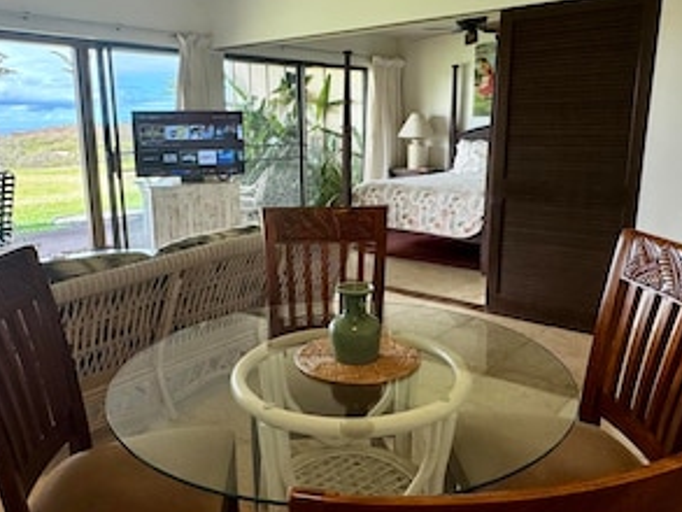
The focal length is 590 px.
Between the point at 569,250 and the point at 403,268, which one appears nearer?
the point at 569,250

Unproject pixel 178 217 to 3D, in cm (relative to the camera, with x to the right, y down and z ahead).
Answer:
(-148, -34, 526)

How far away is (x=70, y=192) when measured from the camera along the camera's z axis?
16.9 ft

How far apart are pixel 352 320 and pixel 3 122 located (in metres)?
4.63

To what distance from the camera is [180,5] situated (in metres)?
5.30

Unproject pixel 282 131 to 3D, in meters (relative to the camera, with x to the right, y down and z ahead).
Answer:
(-0.66, -1.40, 6.61)

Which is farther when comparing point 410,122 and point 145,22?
point 410,122

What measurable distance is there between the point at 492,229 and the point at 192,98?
3.17 meters

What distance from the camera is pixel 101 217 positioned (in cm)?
519

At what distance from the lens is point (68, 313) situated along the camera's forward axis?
1952 millimetres

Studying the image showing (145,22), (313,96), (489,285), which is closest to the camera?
(489,285)

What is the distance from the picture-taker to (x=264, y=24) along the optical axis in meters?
5.09

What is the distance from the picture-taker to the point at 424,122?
25.2 ft

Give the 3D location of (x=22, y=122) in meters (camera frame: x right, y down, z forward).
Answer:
(-2.73, -1.14, 4.94)

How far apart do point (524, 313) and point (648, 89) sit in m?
1.50

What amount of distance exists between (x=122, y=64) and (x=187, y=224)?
4.96ft

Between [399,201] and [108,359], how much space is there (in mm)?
3813

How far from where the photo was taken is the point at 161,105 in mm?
5601

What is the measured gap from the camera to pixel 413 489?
4.34 ft

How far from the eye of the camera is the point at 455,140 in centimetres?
749

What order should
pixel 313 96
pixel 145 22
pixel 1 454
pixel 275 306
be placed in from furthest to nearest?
pixel 313 96, pixel 145 22, pixel 275 306, pixel 1 454

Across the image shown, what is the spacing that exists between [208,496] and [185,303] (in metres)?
1.15

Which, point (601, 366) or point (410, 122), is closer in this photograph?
point (601, 366)
